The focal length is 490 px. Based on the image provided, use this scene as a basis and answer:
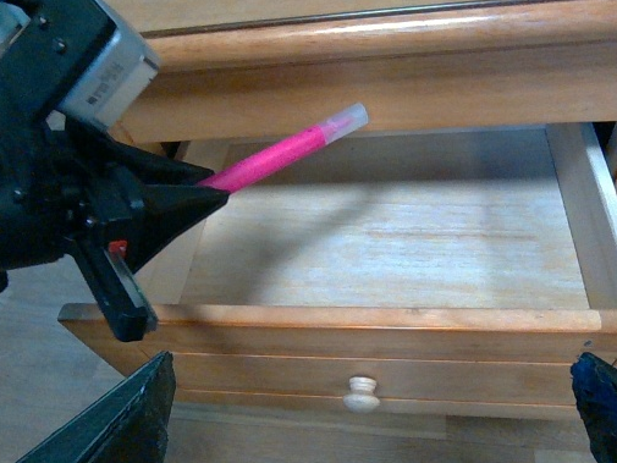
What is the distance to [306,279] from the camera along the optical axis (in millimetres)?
416

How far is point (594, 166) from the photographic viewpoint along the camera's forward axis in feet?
1.141

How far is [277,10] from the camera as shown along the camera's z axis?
1.010 ft

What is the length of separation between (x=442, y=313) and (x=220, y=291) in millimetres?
224

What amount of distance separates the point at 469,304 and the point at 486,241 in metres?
0.064

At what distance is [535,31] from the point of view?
0.271m

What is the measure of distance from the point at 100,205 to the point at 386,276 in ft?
0.803

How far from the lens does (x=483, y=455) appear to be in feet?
1.871

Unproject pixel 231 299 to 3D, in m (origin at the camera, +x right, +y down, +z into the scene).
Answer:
(-0.066, 0.059, 0.416)

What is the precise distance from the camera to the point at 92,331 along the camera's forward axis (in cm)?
30.9

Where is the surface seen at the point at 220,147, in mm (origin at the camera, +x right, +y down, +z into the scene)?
(-70, -67, 397)

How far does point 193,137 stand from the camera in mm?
386

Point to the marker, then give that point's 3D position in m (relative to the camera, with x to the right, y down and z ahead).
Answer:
(280,154), at (-0.018, -0.049, 0.314)

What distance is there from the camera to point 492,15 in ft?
0.895

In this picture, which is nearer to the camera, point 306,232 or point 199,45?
point 199,45

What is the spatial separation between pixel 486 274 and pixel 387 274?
3.13 inches

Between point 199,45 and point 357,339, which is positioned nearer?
point 357,339
